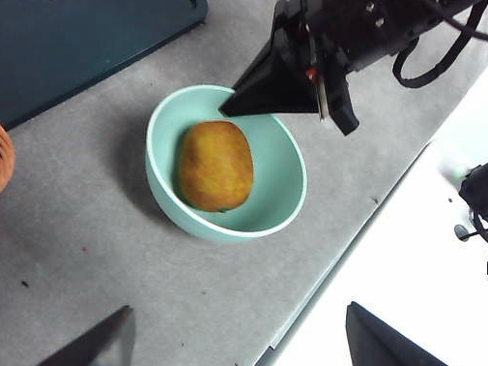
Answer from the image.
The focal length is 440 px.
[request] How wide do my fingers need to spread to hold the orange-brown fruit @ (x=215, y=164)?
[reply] Looks like 6cm.
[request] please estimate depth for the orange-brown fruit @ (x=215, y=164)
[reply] It's roughly 32cm from the lens.
